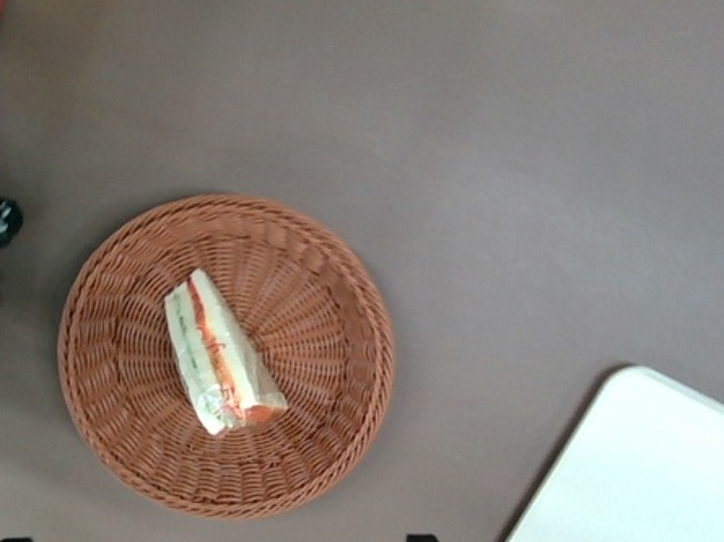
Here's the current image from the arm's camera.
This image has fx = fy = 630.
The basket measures 295 millimeters across.
